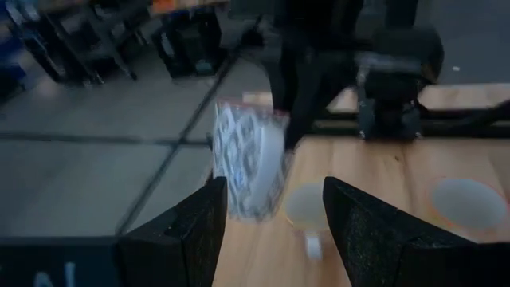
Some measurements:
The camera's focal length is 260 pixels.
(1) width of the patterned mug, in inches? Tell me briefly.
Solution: My estimate is 2.8 inches.
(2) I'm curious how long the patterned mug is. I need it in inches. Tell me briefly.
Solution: It measures roughly 4.2 inches.
